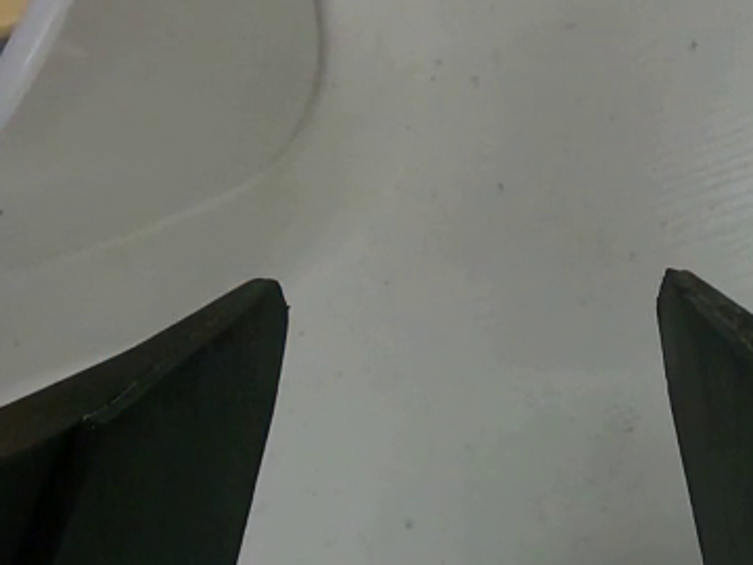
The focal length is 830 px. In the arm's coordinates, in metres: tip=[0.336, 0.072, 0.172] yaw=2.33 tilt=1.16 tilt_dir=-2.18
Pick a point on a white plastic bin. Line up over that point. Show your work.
White plastic bin: at (149, 86)
Spot straight below the gripper: (672, 337)
Gap right in the picture ≈ -0.139 m
Gap up in the picture ≈ 0.078 m
Picture right, in the arm's axes = (cos(yaw), sin(yaw)) = (cos(2.33), sin(2.33)) = (-0.688, 0.725)
Picture up, in the arm's axes = (-sin(yaw), cos(yaw)) = (-0.725, -0.688)
Move = gap right * picture right + gap up * picture up = -0.139 * (-0.688, 0.725) + 0.078 * (-0.725, -0.688) = (0.039, -0.154) m
New position = tip + move = (0.336, 0.072) + (0.039, -0.154) = (0.375, -0.082) m
Length of the move = sqrt(0.039^2 + (-0.154)^2) = 0.159 m
Already lined up (within 0.02 m)? 0.159 >= 0.02, so no
